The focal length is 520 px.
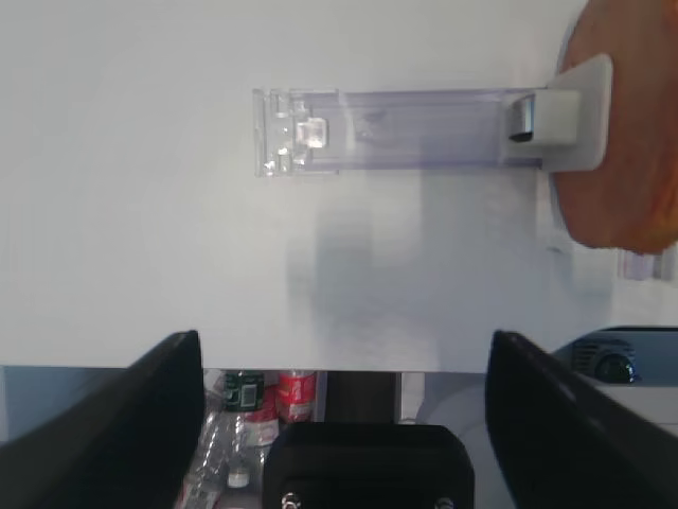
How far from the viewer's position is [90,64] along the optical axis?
0.771 feet

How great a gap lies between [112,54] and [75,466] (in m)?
0.210

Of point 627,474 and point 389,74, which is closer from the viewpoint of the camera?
point 627,474

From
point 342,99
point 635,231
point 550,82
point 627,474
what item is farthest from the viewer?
point 342,99

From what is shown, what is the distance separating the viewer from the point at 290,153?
23.6cm

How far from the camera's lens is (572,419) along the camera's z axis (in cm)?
8.0

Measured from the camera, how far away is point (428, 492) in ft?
0.790

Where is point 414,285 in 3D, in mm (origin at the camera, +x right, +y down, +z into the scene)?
(35, 25, 240)

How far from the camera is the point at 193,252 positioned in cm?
24.3

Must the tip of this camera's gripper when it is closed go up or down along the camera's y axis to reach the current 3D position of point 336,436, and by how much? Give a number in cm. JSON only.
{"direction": "down", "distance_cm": 7.3}

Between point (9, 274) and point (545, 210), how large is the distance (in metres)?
0.252

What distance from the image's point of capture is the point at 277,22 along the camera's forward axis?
23.0cm

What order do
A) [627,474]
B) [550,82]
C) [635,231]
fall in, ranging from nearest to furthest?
1. [627,474]
2. [635,231]
3. [550,82]

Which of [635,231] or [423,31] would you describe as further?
[423,31]

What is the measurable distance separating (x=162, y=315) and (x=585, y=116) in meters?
0.198

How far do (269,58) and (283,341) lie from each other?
130 mm

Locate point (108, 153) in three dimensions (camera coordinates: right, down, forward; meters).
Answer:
(-0.106, -0.036, 0.240)

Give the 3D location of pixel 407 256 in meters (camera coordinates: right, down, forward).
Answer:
(0.031, 0.012, 0.239)

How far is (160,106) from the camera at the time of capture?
23.6 centimetres

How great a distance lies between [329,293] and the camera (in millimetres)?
242

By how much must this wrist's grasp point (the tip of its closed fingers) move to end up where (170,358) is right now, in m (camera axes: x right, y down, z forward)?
(-0.034, -0.003, -0.020)

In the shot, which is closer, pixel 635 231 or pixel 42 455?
pixel 42 455

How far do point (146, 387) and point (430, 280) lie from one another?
0.167 meters

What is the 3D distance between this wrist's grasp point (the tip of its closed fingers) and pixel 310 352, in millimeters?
129

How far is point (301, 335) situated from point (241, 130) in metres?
0.099

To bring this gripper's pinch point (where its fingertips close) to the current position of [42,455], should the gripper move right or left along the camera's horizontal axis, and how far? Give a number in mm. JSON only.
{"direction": "left", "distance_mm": 41}

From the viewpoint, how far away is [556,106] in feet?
0.609
